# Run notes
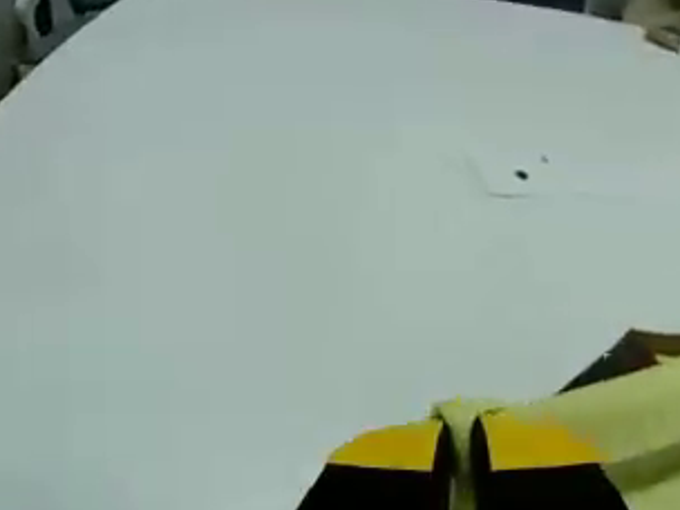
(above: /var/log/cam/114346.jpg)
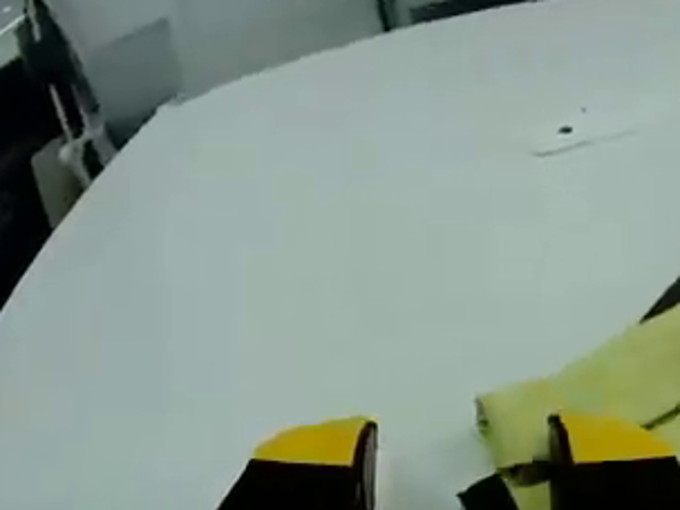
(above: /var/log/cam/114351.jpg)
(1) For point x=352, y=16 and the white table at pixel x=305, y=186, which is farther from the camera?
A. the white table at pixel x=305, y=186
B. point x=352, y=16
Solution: B
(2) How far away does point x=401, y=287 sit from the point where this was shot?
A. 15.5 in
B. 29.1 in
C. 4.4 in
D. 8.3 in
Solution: D
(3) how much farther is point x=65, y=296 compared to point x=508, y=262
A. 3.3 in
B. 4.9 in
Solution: B
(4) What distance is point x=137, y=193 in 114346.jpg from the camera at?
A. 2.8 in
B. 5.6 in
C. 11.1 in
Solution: C
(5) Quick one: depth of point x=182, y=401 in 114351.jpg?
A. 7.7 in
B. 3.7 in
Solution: A
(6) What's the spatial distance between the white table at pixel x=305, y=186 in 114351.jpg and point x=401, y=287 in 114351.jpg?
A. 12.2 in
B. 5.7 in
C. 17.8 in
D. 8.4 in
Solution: B
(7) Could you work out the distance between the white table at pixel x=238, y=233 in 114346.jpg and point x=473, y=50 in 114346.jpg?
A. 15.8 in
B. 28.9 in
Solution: A
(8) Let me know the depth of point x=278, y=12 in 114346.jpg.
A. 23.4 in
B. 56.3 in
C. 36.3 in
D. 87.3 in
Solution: A
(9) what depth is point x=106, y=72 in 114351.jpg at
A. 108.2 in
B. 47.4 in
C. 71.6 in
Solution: C
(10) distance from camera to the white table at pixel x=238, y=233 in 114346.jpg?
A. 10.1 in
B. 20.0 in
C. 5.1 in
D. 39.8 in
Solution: A
